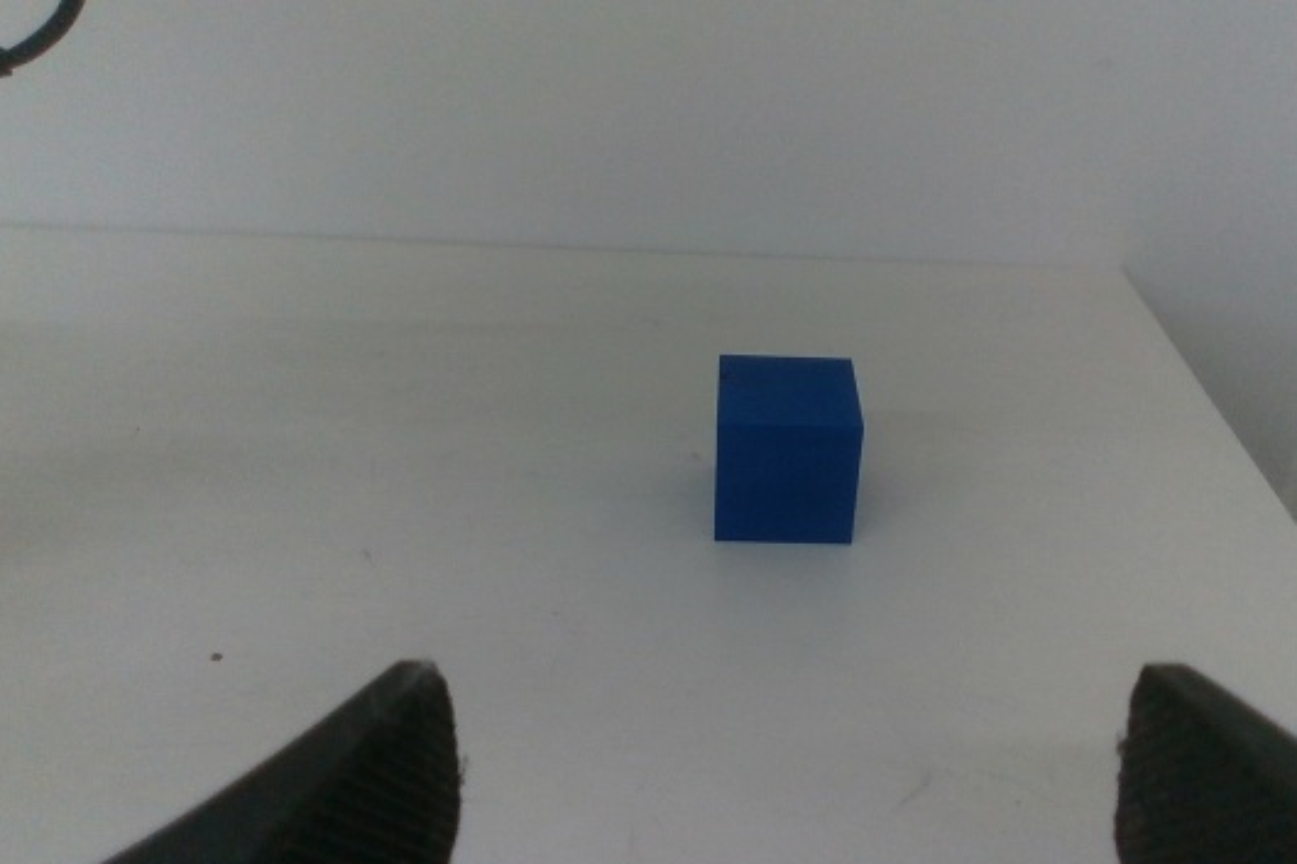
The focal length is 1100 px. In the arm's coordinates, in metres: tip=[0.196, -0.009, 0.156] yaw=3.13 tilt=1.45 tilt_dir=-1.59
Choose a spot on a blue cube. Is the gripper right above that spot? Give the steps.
Blue cube: at (789, 419)
Going straight down, the gripper lands: below the image
Error right in the image: about 0.015 m
Error up in the image: about 0.249 m
Image right, in the arm's axes = (cos(yaw), sin(yaw)) = (cos(3.13), sin(3.13)) = (-1.000, 0.012)
Image up, in the arm's axes = (-sin(yaw), cos(yaw)) = (-0.012, -1.000)
Move = error right * image right + error up * image up = 0.015 * (-1.000, 0.012) + 0.249 * (-0.012, -1.000) = (-0.018, -0.249) m
New position = tip + move = (0.196, -0.009) + (-0.018, -0.249) = (0.178, -0.258) m
Length of the move = sqrt((-0.018)^2 + (-0.249)^2) = 0.250 m
Lined up (within 0.02 m)? 0.250 >= 0.02, so no
